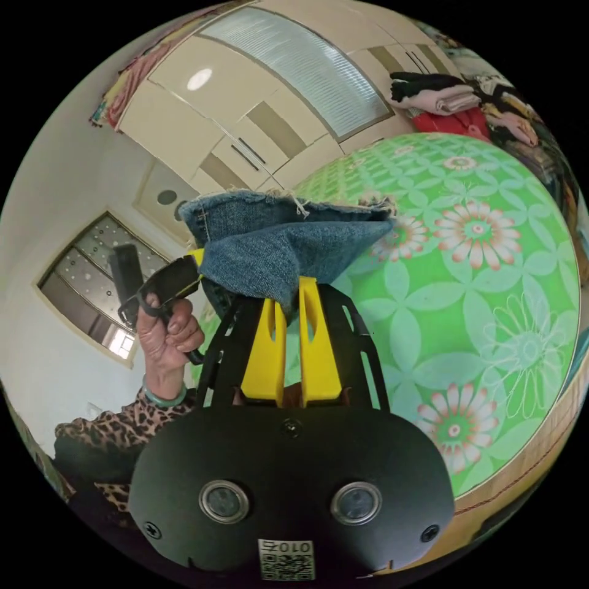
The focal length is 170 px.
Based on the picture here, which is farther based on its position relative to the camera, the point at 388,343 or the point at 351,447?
the point at 388,343

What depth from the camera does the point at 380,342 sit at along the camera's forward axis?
18.4cm

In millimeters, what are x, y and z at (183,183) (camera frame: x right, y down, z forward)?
(-1456, -1503, 1628)

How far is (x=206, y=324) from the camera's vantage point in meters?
0.61

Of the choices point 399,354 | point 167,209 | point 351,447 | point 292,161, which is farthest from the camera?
point 167,209

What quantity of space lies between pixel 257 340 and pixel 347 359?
4.3 centimetres

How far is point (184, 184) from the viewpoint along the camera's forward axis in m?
1.65

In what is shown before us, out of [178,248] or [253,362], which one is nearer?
[253,362]

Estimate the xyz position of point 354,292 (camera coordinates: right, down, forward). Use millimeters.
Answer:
(88, -12, 248)

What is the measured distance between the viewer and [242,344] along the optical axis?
0.08 m

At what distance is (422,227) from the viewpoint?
215mm

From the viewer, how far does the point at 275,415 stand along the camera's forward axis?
48mm

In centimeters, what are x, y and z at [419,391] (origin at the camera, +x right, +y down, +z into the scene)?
(12.1, 8.9, 12.8)

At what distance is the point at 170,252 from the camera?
227.2 cm

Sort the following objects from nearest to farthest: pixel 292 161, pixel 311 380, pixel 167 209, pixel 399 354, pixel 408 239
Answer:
pixel 311 380 < pixel 399 354 < pixel 408 239 < pixel 292 161 < pixel 167 209

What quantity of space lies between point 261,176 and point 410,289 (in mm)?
1369

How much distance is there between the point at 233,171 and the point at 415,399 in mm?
1563

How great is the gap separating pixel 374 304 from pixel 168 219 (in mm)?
2957

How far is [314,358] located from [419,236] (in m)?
0.26

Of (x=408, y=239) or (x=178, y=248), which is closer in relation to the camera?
(x=408, y=239)

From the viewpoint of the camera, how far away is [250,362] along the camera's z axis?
7.1cm

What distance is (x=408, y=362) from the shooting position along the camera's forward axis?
15.0 centimetres

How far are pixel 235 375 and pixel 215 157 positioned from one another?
1.56 m
